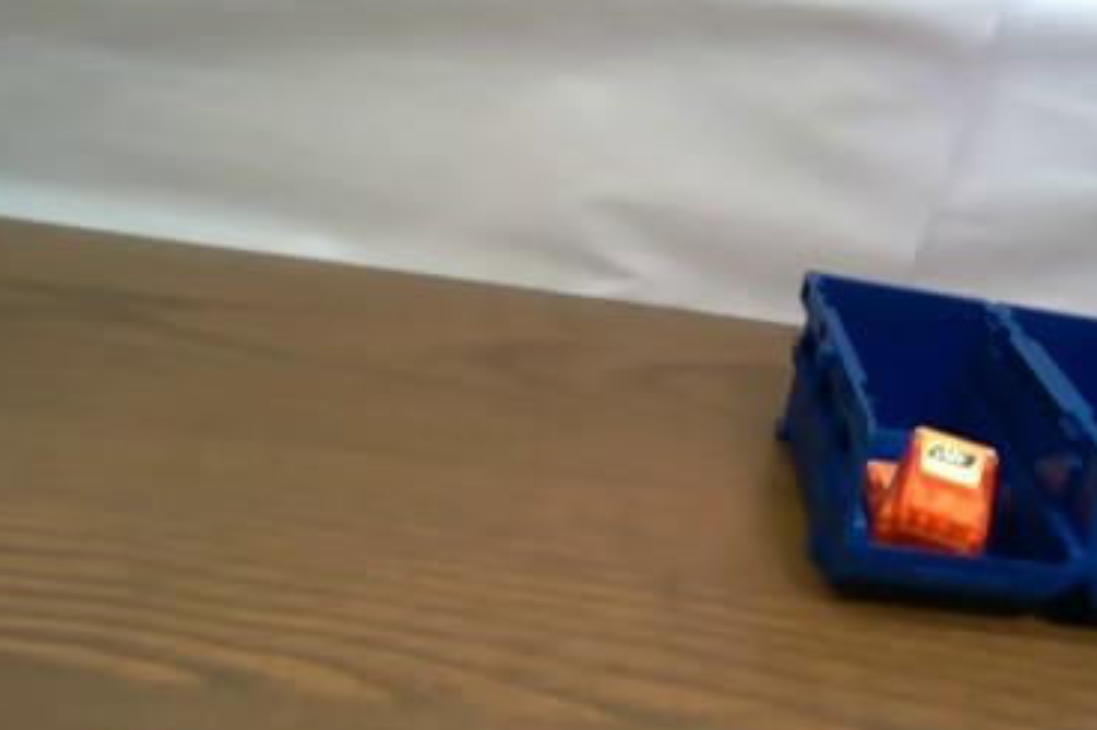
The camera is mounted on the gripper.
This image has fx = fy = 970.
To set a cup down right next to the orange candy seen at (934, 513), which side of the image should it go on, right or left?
Right.
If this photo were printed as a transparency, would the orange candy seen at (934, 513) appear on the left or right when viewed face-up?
Right.
